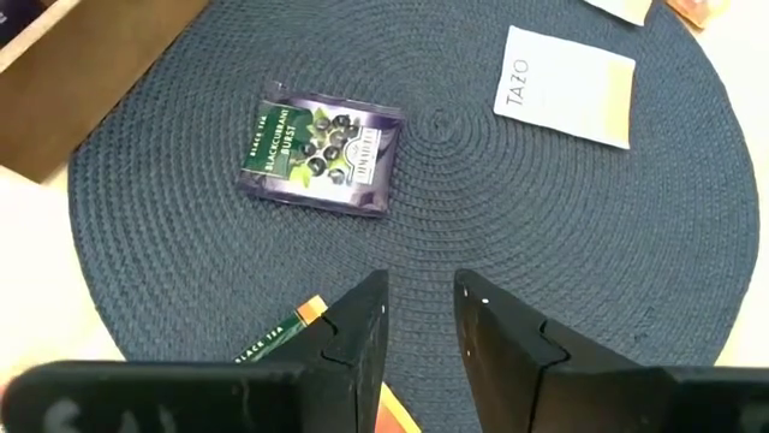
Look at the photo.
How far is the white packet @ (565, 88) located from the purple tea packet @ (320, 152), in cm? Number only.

15.3

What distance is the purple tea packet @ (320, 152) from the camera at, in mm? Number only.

209

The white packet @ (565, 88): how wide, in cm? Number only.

8.1

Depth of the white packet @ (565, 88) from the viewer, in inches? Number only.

9.3

